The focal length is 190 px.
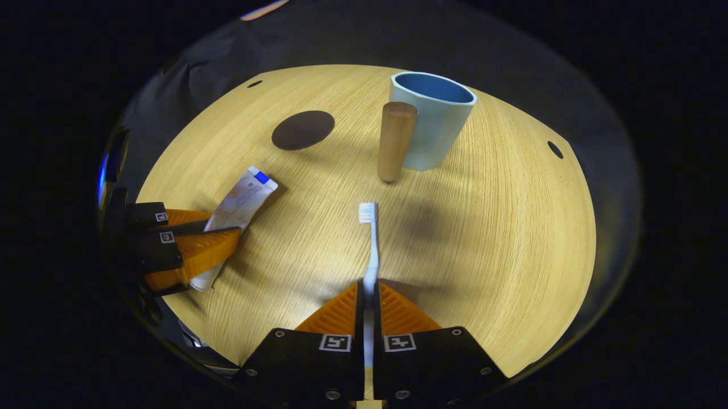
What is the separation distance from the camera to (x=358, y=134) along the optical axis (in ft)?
0.781

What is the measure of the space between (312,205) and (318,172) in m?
0.051

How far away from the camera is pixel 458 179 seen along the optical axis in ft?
0.683

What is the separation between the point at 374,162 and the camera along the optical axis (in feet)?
0.722

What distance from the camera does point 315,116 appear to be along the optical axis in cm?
26.1

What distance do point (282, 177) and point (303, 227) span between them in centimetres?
8.4

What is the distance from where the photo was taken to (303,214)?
19.7cm

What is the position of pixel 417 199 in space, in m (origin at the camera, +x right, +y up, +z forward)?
(0.060, 0.013, 0.201)

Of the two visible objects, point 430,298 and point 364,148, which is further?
point 364,148

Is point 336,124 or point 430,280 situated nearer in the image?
point 430,280

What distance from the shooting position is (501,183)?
205 millimetres

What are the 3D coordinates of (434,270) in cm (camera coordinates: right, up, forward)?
(7.3, -7.3, 17.2)

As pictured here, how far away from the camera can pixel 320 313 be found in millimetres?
77

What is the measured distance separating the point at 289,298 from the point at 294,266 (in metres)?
0.043

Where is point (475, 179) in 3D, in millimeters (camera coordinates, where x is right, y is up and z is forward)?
(147, 45, 208)

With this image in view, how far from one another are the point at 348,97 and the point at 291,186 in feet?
0.738

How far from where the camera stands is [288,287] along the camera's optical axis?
0.168 metres

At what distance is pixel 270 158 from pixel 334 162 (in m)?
0.100

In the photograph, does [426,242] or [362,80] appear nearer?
[426,242]

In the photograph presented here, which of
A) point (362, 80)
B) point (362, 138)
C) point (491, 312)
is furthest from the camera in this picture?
point (362, 80)

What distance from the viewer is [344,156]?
8.83 inches

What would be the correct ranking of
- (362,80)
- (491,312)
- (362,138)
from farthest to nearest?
(362,80), (362,138), (491,312)

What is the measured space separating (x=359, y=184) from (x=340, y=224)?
57 millimetres
